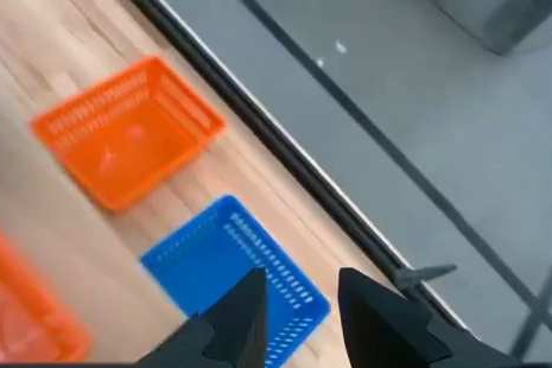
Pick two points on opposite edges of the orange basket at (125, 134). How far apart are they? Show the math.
Real size ≈ 11.9 cm
Edges: (99, 86), (167, 177)
Size in pixels = √((167 − 99)² + (177 − 86)²) = 114 px
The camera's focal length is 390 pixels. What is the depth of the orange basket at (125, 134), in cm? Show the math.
Depth = focal length × real size / size in pixels = 390 × 11.9 / 114 = 40.7 cm
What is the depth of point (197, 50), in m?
0.501
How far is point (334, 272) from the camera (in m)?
0.459
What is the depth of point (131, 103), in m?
0.438
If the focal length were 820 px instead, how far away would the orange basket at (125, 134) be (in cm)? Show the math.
Depth = focal length × real size / size in pixels = 820 × 11.9 / 114 = 85.6 cm
